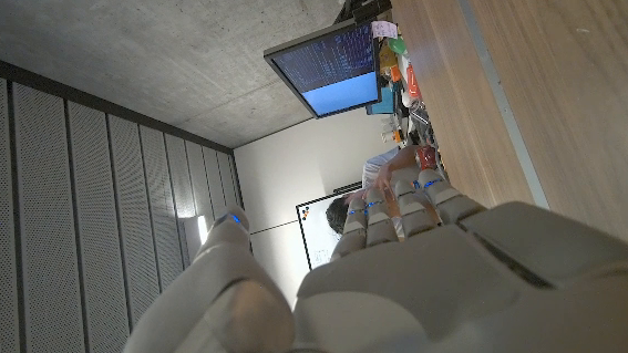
which is nearer, pixel (49, 78) or pixel (572, 176)
Answer: pixel (572, 176)
I'm trying to figure out if pixel (337, 191) or pixel (227, 26) is closer to the camera. Which?
Answer: Looks like pixel (227, 26).
Which is closest to the camera between pixel (279, 207) and pixel (51, 319)?
Answer: Pixel (51, 319) sits closer.
